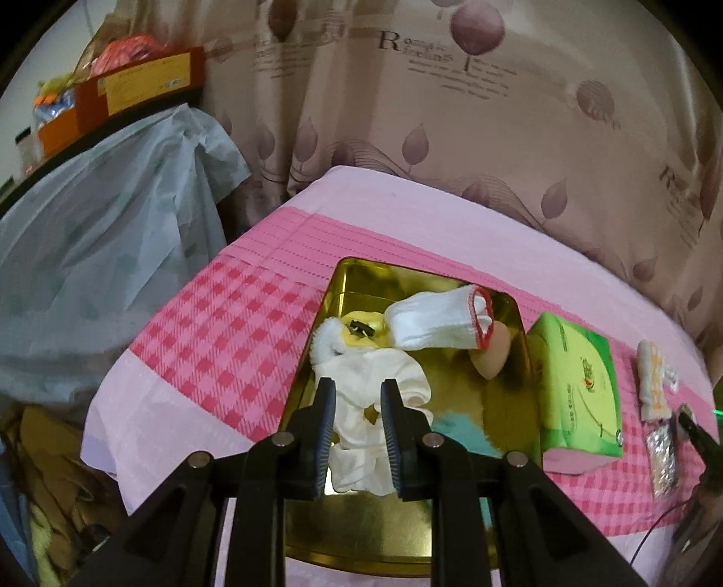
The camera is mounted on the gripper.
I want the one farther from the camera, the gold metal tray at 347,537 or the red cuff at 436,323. red cuff
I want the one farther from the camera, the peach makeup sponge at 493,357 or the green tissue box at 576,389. peach makeup sponge
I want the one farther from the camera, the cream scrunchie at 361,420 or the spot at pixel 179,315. spot at pixel 179,315
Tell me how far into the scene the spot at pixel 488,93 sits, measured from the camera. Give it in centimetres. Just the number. 32.2
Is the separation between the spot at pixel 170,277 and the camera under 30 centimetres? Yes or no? no
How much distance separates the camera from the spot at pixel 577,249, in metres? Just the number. 0.424
